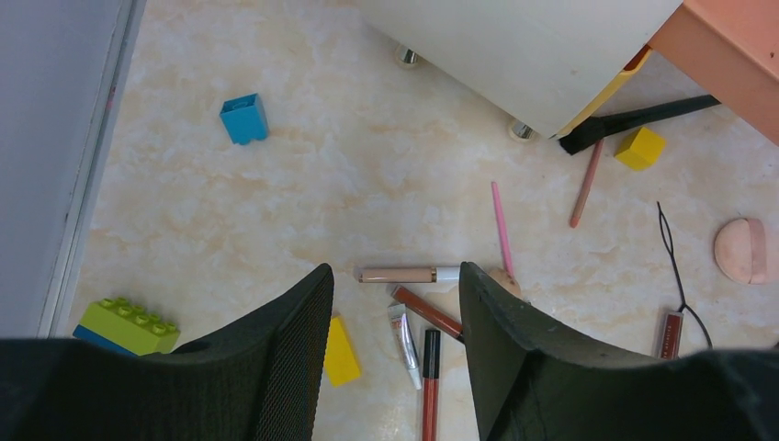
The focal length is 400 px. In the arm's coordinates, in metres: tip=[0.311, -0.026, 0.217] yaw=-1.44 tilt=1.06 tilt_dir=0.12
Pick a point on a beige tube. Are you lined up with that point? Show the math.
Beige tube: pixel (405, 274)
Spot straight below the gripper: (391, 286)
Error right in the image ≈ 0.011 m
Error up in the image ≈ 0.010 m
Image right, in the arm's axes = (cos(yaw), sin(yaw)) = (cos(-1.44), sin(-1.44)) = (0.130, -0.991)
Image up, in the arm's axes = (-sin(yaw), cos(yaw)) = (0.991, 0.130)
Move = error right * image right + error up * image up = 0.011 * (0.130, -0.991) + 0.010 * (0.991, 0.130) = (0.011, -0.010) m
Goal = tip + move = (0.311, -0.026) + (0.011, -0.010) = (0.322, -0.036) m
Distance to move = sqrt(0.011^2 + (-0.010)^2) = 0.015 m
Lined up (within 0.02 m)? 0.015 < 0.02, so yes
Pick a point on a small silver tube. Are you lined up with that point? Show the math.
Small silver tube: pixel (403, 332)
Spot straight below the gripper: (391, 286)
Error right in the image ≈ 0.010 m
Error up in the image ≈ -0.038 m
Image right, in the arm's axes = (cos(yaw), sin(yaw)) = (cos(-1.44), sin(-1.44)) = (0.130, -0.991)
Image up, in the arm's axes = (-sin(yaw), cos(yaw)) = (0.991, 0.130)
Move = error right * image right + error up * image up = 0.010 * (0.130, -0.991) + (-0.038) * (0.991, 0.130) = (-0.036, -0.015) m
Goal = tip + move = (0.311, -0.026) + (-0.036, -0.015) = (0.275, -0.041) m
Distance to move = sqrt((-0.036)^2 + (-0.015)^2) = 0.039 m
Lined up (within 0.02 m)? 0.039 >= 0.02, so no
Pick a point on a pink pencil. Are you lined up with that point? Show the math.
Pink pencil: pixel (501, 225)
Spot straight below the gripper: (391, 286)
Error right in the image ≈ 0.097 m
Error up in the image ≈ 0.054 m
Image right, in the arm's axes = (cos(yaw), sin(yaw)) = (cos(-1.44), sin(-1.44)) = (0.130, -0.991)
Image up, in the arm's axes = (-sin(yaw), cos(yaw)) = (0.991, 0.130)
Move = error right * image right + error up * image up = 0.097 * (0.130, -0.991) + 0.054 * (0.991, 0.130) = (0.066, -0.089) m
Goal = tip + move = (0.311, -0.026) + (0.066, -0.089) = (0.377, -0.115) m
Distance to move = sqrt(0.066^2 + (-0.089)^2) = 0.111 m
Lined up (within 0.02 m)? 0.111 >= 0.02, so no
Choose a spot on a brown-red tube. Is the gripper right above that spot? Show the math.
Brown-red tube: pixel (427, 313)
Spot straight below the gripper: (391, 286)
Error right in the image ≈ 0.030 m
Error up in the image ≈ -0.023 m
Image right, in the arm's axes = (cos(yaw), sin(yaw)) = (cos(-1.44), sin(-1.44)) = (0.130, -0.991)
Image up, in the arm's axes = (-sin(yaw), cos(yaw)) = (0.991, 0.130)
Move = error right * image right + error up * image up = 0.030 * (0.130, -0.991) + (-0.023) * (0.991, 0.130) = (-0.019, -0.033) m
Goal = tip + move = (0.311, -0.026) + (-0.019, -0.033) = (0.292, -0.059) m
Distance to move = sqrt((-0.019)^2 + (-0.033)^2) = 0.038 m
Lined up (within 0.02 m)? 0.038 >= 0.02, so no
